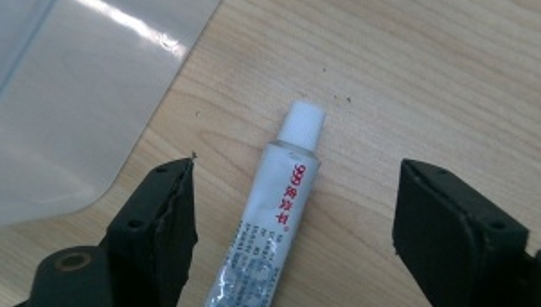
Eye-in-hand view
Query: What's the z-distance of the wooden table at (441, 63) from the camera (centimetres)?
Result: 16.0 centimetres
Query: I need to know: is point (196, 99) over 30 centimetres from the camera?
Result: no
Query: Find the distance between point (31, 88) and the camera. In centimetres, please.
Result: 15.7 centimetres
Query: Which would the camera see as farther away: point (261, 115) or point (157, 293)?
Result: point (261, 115)
